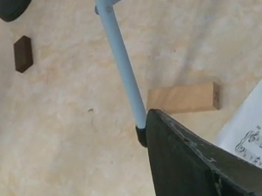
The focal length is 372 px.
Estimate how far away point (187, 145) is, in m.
0.103
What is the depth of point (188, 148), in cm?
10.1
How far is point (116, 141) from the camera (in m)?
0.428
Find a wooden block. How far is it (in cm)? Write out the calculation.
Location: (182, 98)
Endpoints: (182, 84), (185, 112)
Span in pixels = √((185 - 182)² + (112 - 84)²) = 28 px
Real span ≈ 2.8 cm
Depth = focal length × real span / span in pixels = 372 × 2.8 / 28 = 37.2 cm
